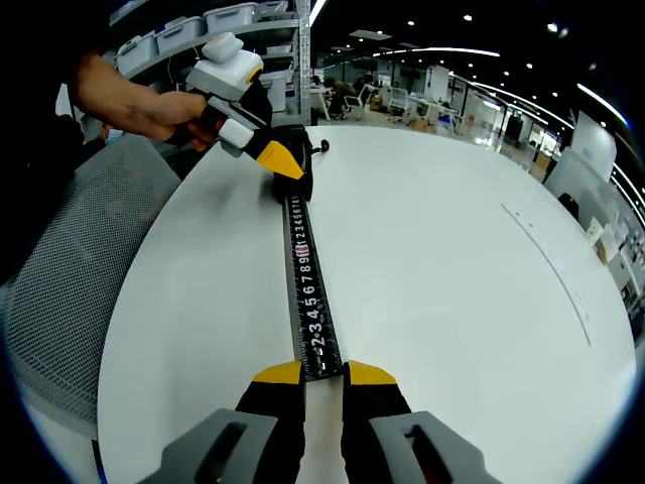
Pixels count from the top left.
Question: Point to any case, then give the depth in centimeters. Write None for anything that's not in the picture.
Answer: x=304, y=179, 22.9cm

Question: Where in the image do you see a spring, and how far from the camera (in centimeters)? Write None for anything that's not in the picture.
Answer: None

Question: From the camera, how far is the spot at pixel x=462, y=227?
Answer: 22.8cm

